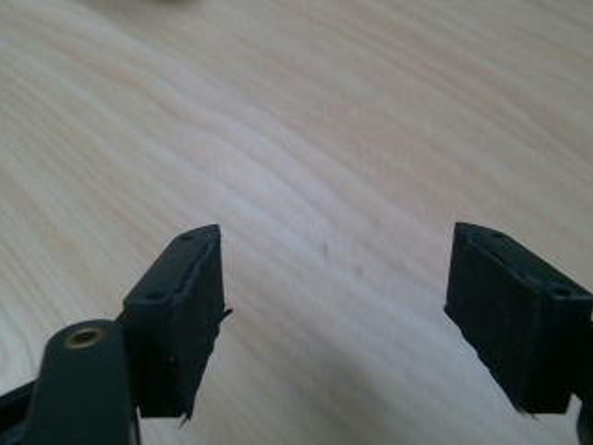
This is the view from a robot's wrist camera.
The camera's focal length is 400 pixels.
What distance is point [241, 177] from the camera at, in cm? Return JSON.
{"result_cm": 17}
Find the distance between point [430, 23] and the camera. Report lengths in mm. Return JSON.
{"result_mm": 240}
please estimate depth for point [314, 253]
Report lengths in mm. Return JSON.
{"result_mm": 158}
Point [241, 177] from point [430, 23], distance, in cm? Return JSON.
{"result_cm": 16}
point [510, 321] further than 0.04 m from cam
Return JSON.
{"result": true}
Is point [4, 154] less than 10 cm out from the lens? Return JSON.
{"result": false}
